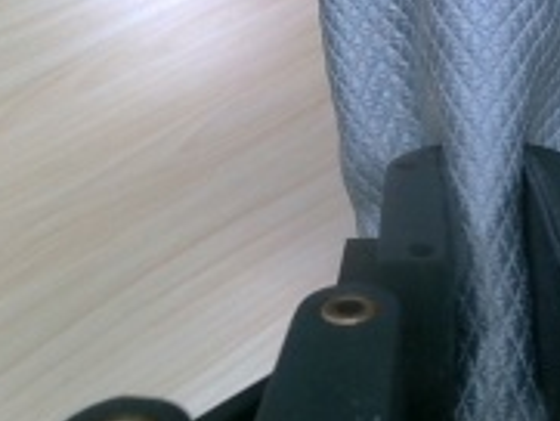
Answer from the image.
Estimate the camera's range to point (81, 91). No need to be exact.
=> 0.37m.
Estimate the camera's range to point (317, 239). No need to be exact.
=> 0.32m.
Estimate the camera's range to point (177, 1). No need to be exact.
=> 0.41m.
Estimate the camera's range to point (236, 308). No need to be exact.
=> 0.31m.
Estimate the camera's range to point (193, 348). No need to be exact.
=> 0.30m.
Estimate the camera's range to point (484, 47). No need to be exact.
=> 0.09m.
Q: distance between point (81, 91) and point (317, 239)? No need to be exact.
=> 0.15m.
Range to point (505, 419)? No need to be exact.
=> 0.08m.
